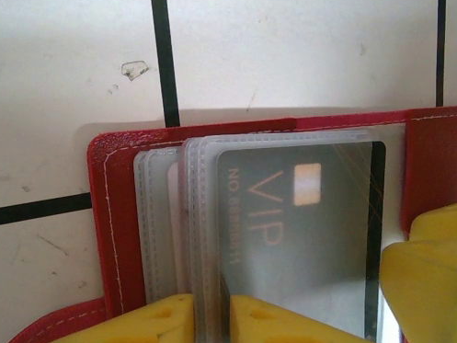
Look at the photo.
from the fingertips, is the grey credit card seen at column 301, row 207 under 1.9 cm away
no
